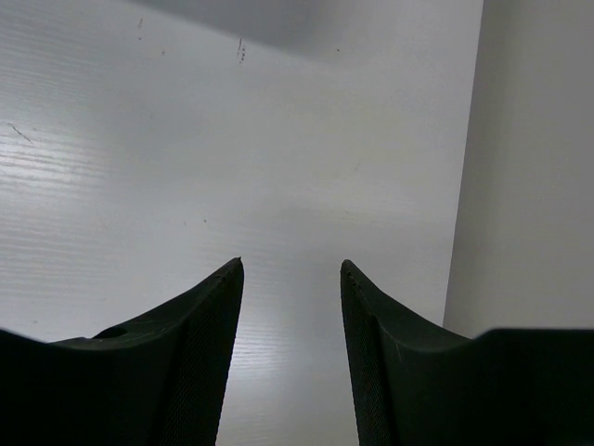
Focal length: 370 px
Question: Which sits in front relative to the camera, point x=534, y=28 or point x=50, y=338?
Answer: point x=50, y=338

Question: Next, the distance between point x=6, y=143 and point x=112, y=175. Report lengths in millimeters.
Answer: 62

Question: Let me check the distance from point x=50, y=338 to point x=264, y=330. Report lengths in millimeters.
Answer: 150

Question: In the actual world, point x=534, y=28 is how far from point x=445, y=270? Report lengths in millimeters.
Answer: 239

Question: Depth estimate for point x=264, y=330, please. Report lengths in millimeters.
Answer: 299

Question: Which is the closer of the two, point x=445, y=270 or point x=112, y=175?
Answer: point x=112, y=175

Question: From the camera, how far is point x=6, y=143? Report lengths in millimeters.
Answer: 228

